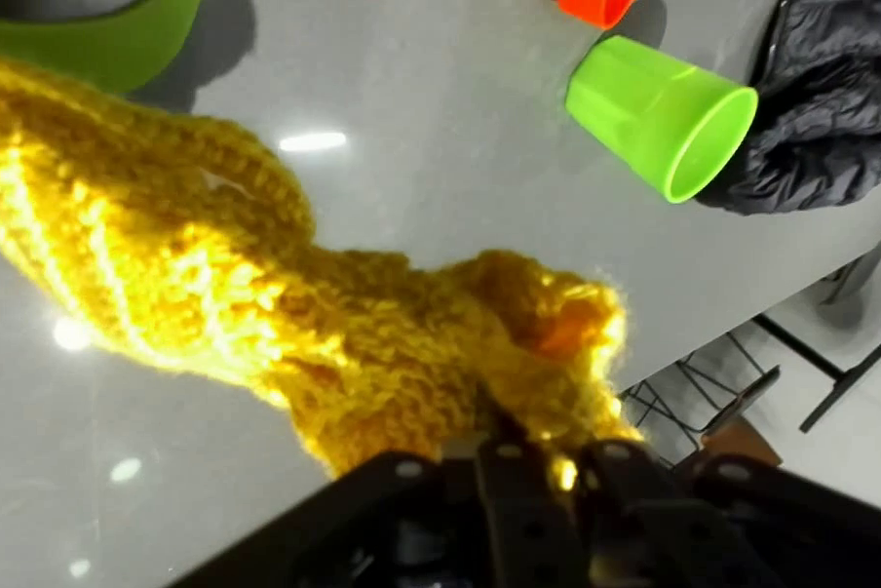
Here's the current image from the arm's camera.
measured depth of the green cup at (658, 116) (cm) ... 47.4
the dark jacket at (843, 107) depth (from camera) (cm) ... 72.7
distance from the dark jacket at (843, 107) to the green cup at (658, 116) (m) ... 0.390
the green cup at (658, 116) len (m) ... 0.127
